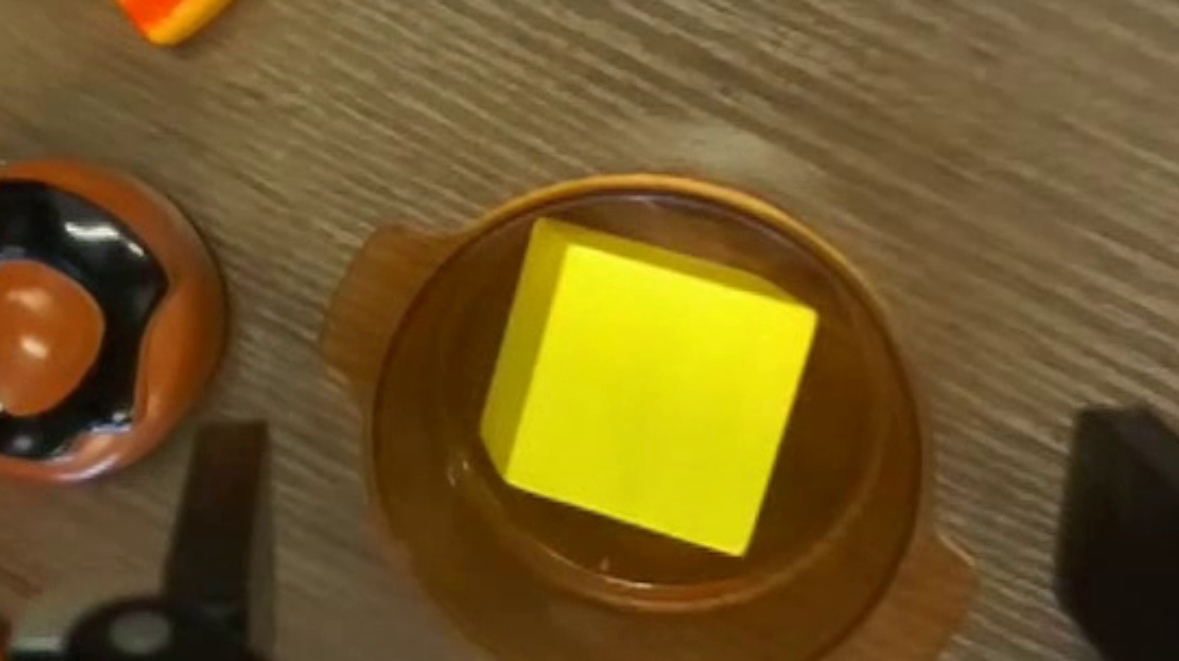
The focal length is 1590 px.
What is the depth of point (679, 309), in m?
0.247
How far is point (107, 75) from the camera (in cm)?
29.3
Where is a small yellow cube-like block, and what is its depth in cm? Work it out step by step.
Location: (660, 342)
Opposite edges: (503, 342), (784, 427)
Apparent size = sqrt((784 - 503)^2 + (427 - 342)^2) = 294 px
Real size ≈ 4.7 cm
Distance = focal length * real size / apparent size = 1590 * 4.7 / 294 = 25.4 cm
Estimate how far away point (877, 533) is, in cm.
25.3
